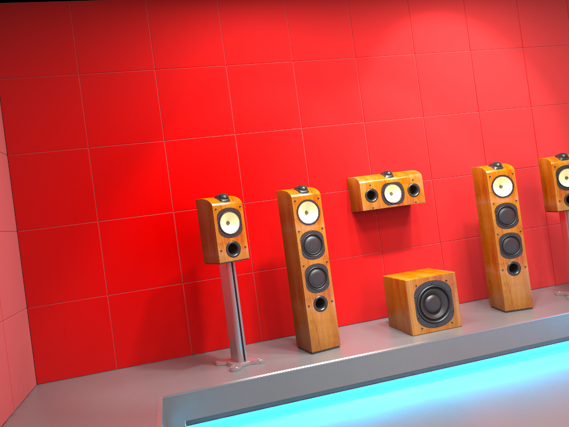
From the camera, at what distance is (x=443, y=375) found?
125 inches

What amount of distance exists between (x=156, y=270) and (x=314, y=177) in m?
1.32

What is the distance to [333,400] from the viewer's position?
300 cm

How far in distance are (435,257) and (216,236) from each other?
1867 millimetres

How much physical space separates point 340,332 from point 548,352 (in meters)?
1.37

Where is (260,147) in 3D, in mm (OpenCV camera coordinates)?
(-176, -482, 3679)

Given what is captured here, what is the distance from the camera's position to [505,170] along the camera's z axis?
3528 millimetres

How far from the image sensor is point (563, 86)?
4.30 metres

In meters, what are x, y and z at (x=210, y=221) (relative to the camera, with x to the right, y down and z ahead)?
(-0.44, 0.05, 3.05)

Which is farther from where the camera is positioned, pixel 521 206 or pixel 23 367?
pixel 521 206

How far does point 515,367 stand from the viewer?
124 inches

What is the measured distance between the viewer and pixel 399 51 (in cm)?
396

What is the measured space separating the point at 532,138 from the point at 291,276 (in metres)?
2.45

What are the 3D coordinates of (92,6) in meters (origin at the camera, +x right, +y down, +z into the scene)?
(-1.31, -1.41, 3.45)

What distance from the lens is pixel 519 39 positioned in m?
4.21

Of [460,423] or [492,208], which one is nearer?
[460,423]

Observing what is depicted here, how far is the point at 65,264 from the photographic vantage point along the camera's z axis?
335 cm

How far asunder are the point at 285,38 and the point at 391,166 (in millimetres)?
1248

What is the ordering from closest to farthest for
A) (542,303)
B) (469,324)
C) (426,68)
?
(469,324) < (542,303) < (426,68)

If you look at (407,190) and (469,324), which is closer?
(469,324)

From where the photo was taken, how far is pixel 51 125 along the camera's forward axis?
3363 millimetres

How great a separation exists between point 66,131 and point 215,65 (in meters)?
1.12

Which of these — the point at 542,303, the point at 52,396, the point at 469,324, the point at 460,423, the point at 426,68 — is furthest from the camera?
the point at 426,68
